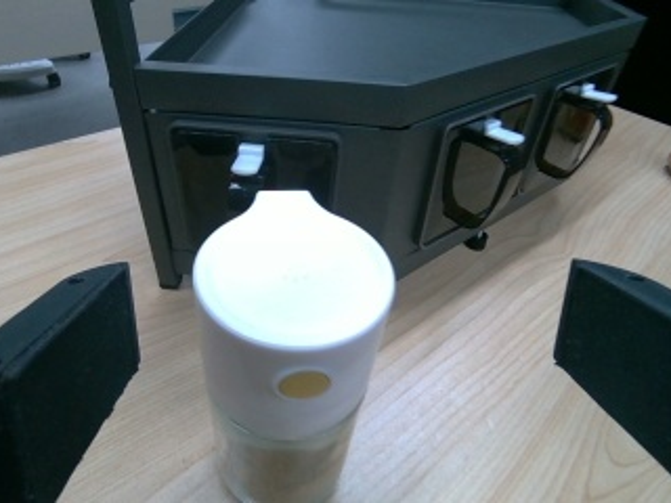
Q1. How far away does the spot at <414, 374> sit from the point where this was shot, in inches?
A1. ~11.1 inches

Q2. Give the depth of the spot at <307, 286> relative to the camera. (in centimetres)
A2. ~14.2 centimetres

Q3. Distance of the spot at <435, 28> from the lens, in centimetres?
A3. ~36.5 centimetres

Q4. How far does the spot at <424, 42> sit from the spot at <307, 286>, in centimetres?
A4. ~26.5 centimetres

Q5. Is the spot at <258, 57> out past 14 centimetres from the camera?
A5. yes

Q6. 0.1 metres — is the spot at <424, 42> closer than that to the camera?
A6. no

